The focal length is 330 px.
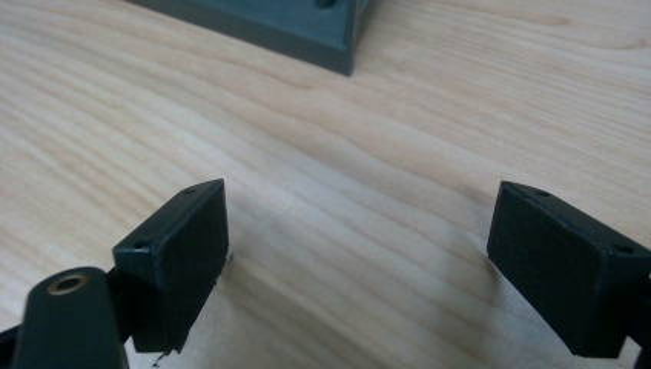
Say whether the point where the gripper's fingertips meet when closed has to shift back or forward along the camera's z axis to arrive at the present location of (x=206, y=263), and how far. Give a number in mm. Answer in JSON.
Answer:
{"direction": "back", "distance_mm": 33}

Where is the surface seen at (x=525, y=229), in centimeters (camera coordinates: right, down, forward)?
(4.7, 1.1, 7.7)

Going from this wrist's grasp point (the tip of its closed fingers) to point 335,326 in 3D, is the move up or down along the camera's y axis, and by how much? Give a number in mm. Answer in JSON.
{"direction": "down", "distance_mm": 34}

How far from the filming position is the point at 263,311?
0.316 ft

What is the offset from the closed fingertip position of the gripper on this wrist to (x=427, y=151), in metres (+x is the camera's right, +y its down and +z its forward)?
(0.029, -0.019, 0.010)

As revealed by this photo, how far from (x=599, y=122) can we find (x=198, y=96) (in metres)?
0.159

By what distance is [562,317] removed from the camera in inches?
2.69

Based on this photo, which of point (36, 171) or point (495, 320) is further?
point (36, 171)

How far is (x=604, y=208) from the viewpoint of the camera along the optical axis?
11.1cm

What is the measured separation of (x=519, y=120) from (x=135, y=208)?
145 mm

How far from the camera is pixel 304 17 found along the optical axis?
0.137 m

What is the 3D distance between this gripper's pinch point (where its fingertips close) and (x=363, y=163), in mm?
17

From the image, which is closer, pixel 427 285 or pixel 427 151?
pixel 427 285

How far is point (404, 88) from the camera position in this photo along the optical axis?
0.452 feet

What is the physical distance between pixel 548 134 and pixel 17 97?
213mm

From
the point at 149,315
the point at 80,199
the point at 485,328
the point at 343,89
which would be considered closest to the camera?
the point at 149,315

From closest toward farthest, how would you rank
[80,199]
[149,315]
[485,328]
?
[149,315] < [485,328] < [80,199]

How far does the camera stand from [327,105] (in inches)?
5.27

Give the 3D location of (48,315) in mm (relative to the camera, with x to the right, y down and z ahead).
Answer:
(-43, 21, 52)

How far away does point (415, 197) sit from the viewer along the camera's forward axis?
0.373 feet

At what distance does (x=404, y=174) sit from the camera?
0.118 m

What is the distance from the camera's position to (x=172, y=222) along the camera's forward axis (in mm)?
68

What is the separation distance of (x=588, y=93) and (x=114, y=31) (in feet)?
0.697

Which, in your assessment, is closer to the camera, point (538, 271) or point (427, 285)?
point (538, 271)

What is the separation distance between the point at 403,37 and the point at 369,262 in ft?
0.349

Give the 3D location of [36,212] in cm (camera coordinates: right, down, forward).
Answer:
(-9.8, 1.0, 11.2)
